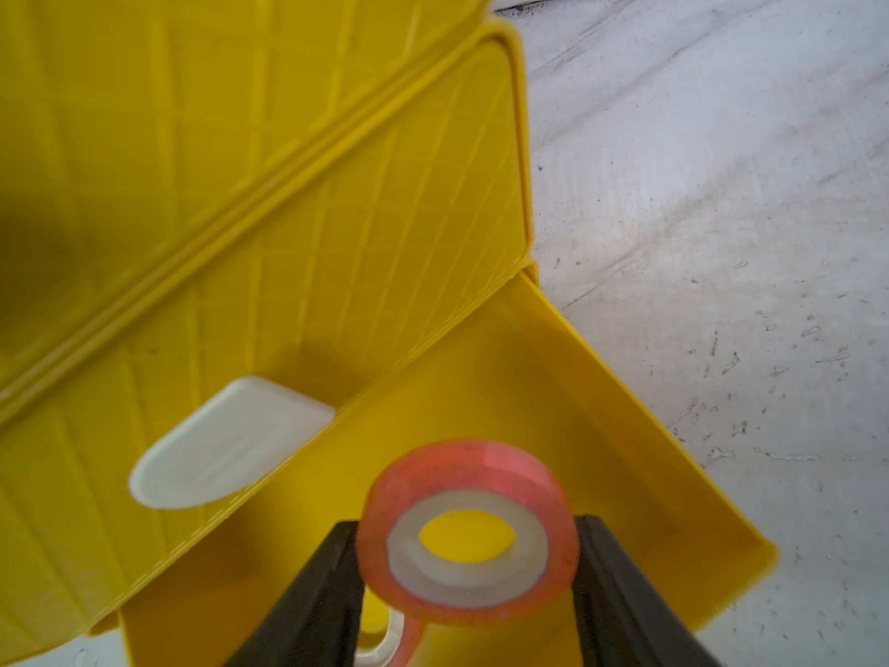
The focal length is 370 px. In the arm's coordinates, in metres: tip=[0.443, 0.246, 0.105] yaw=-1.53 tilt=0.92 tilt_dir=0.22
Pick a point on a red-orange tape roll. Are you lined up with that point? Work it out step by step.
Red-orange tape roll: pixel (483, 476)
Spot straight below the gripper: (509, 528)
Error right in the picture ≈ 0.010 m (as if seen from straight overhead; perspective puts the point's pixel left of the landing spot)
Error up in the picture ≈ 0.012 m
Picture right, in the arm's axes = (cos(yaw), sin(yaw)) = (cos(-1.53), sin(-1.53)) = (0.041, -0.999)
Picture up, in the arm's axes = (-sin(yaw), cos(yaw)) = (0.999, 0.041)
Move = error right × picture right + error up × picture up = 0.010 × (0.041, -0.999) + 0.012 × (0.999, 0.041) = (0.012, -0.009) m
New position = tip + move = (0.443, 0.246) + (0.012, -0.009) = (0.455, 0.237) m
Length of the move = √(0.012² + (-0.009)²) = 0.015 m
Lined up (within 0.02 m)? 0.015 < 0.02, so yes
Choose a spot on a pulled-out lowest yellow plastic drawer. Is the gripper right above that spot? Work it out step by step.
Pulled-out lowest yellow plastic drawer: pixel (509, 381)
Spot straight below the gripper: (509, 528)
Error right in the picture ≈ 0.004 m
Error up in the picture ≈ 0.063 m
Picture right, in the arm's axes = (cos(yaw), sin(yaw)) = (cos(-1.53), sin(-1.53)) = (0.041, -0.999)
Picture up, in the arm's axes = (-sin(yaw), cos(yaw)) = (0.999, 0.041)
Move = error right × picture right + error up × picture up = 0.004 × (0.041, -0.999) + 0.063 × (0.999, 0.041) = (0.063, -0.001) m
New position = tip + move = (0.443, 0.246) + (0.063, -0.001) = (0.506, 0.245) m
Length of the move = √(0.063² + (-0.001)²) = 0.063 m
Lined up (within 0.02 m)? 0.063 ≥ 0.02, so no
